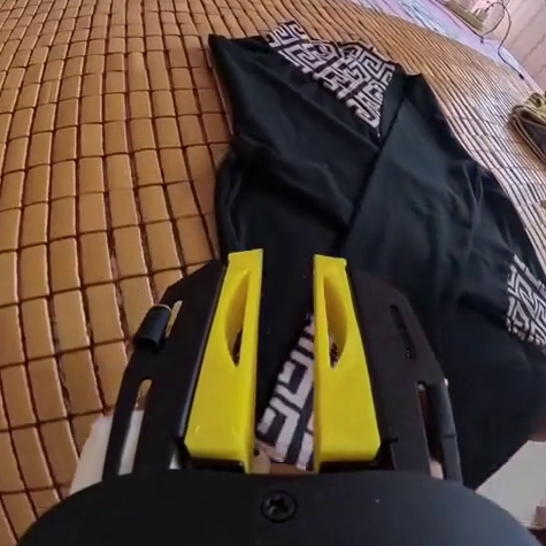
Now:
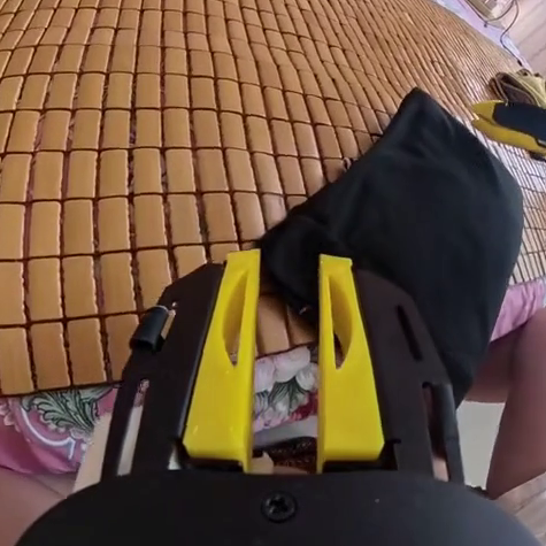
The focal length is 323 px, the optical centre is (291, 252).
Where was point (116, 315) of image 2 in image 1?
hidden
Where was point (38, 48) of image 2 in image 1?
[78, 231]
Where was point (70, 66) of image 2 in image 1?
[130, 256]
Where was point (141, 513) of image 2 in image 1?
on the gripper
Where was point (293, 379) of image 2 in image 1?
hidden
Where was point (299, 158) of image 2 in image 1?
hidden
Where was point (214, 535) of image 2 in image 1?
on the gripper
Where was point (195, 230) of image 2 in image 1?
hidden
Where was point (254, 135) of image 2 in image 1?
hidden
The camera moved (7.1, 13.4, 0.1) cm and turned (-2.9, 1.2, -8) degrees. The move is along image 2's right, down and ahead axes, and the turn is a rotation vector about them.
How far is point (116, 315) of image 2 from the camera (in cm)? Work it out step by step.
Match in image 1: hidden, so can't triangulate
Depth ≈ 17.6 cm
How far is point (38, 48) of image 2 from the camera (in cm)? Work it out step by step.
Match in image 1: (78, 231)
Lens distortion: too large to triangulate
Depth ≈ 19.9 cm
